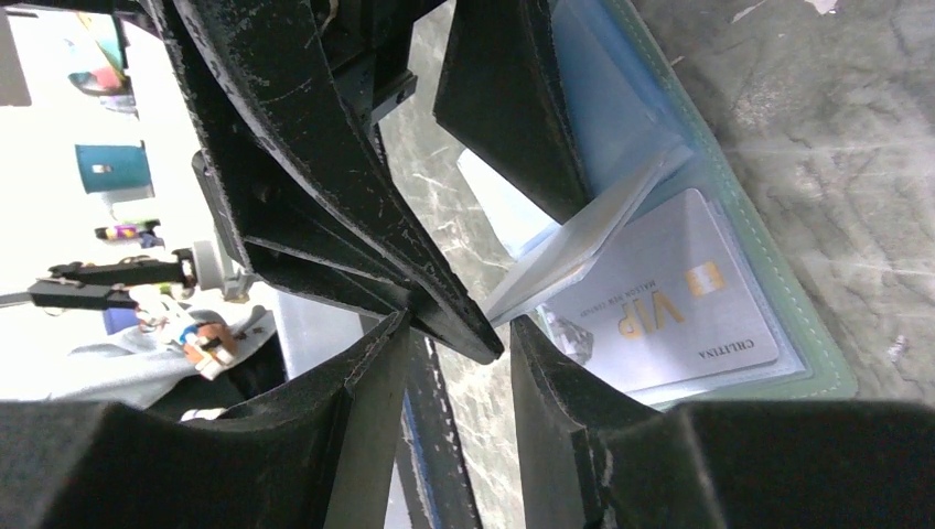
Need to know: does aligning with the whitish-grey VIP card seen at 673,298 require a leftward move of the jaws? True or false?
false
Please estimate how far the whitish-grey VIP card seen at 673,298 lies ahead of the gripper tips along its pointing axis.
about 0.5 inches
